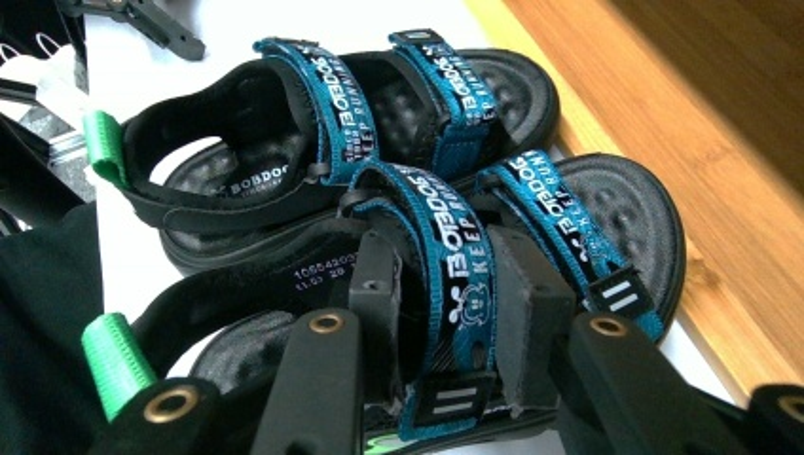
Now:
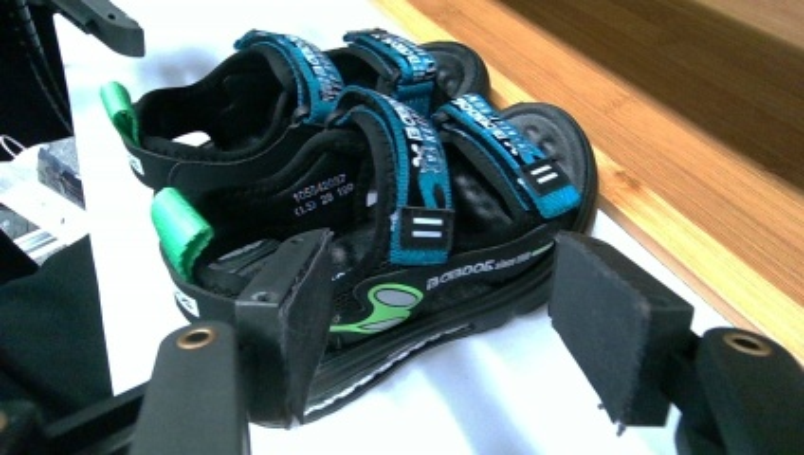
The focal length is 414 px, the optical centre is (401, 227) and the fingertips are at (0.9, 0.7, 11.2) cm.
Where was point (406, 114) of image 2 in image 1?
[450, 227]
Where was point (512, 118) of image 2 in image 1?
[583, 171]
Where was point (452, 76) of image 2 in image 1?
[515, 105]
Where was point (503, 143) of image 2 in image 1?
[570, 240]
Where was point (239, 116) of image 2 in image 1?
[257, 121]
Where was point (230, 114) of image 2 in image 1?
[247, 117]
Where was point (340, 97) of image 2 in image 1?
[363, 169]
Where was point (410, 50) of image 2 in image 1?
[467, 86]
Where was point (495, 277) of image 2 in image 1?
[531, 408]
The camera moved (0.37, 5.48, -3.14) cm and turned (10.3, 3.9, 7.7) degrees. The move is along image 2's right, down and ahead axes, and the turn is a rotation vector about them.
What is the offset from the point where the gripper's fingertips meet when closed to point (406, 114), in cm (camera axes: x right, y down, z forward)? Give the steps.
Same point in image 1: (450, 227)
Lens distortion: small
With the camera's turn undone = (450, 227) rotated by (-10.3, -3.9, -7.7) degrees = (427, 297)
Shift in y = 297 - 114 = 183 px
Pixels from centre = 297 - 227 = 70 px
Depth = (focal length × move down - pixels from centre × move ahead) / shift = (414 × 5.48 - 70 × (-3.14)) / 183 = (2268.72 - (-219.8)) / 183 = 2488.52 / 183 = 13.6 cm
Right of the camera = (x - centre x) × depth / focal length = (406 - 401) × 13.6 / 414 = 0.2 cm
Down from the camera = (y - centre y) × depth / focal length = (114 - 227) × 13.6 / 414 = -3.7 cm
From the fingertips = (right, down, depth) - fingertips = (0.2, -3.7, 13.6) - (0.9, 0.7, 11.2) = (-0.7, -4.4, 2.4) cm
Between the fingers? no
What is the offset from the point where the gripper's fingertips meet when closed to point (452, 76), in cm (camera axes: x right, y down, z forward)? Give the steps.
Same point in image 1: (515, 105)
Lens distortion: small
With the camera's turn undone = (515, 105) rotated by (-10.3, -3.9, -7.7) degrees = (470, 172)
Shift in y = 172 - 76 = 96 px
Pixels from centre = 172 - 227 = -55 px
Depth = (focal length × move down - pixels from centre × move ahead) / shift = (414 × 5.48 - (-55) × (-3.14)) / 96 = (2268.72 - 172.7) / 96 = 2096.02 / 96 = 21.8 cm
Right of the camera = (x - centre x) × depth / focal length = (452 - 401) × 21.8 / 414 = 2.7 cm
Down from the camera = (y - centre y) × depth / focal length = (76 - 227) × 21.8 / 414 = -8.0 cm
From the fingertips = (right, down, depth) - fingertips = (2.7, -8.0, 21.8) - (0.9, 0.7, 11.2) = (1.8, -8.7, 10.6) cm
Between the fingers? no
